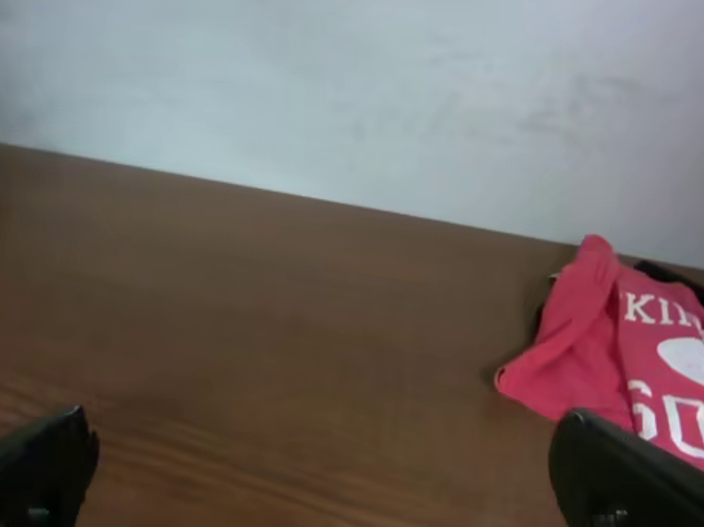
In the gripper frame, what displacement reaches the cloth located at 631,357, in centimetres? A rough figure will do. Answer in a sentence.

Shift 22 cm right, 15 cm down and 22 cm forward.

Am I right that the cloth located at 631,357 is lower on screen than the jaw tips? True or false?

False.

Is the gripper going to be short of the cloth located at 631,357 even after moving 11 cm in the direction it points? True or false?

true

